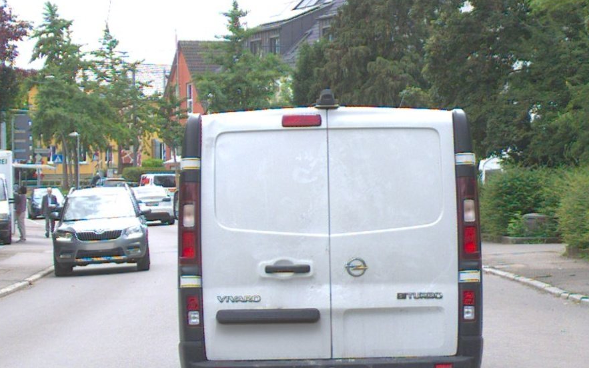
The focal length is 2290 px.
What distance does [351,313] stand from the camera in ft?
43.2

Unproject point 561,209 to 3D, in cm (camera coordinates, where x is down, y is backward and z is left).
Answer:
(57, -5300, -619)

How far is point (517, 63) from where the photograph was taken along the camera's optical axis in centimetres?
6031

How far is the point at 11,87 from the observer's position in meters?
42.1

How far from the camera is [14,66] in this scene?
133 ft

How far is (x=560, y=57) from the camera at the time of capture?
55.6 m

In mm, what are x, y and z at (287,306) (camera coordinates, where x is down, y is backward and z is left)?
(703, -13218, 38)

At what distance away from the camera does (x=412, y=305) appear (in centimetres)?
1320

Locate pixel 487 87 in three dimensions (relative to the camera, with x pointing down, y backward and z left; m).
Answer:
(-2.46, -58.28, -4.93)

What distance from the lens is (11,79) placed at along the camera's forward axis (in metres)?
42.1

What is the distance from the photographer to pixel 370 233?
1321cm

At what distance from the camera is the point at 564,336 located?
2187 centimetres
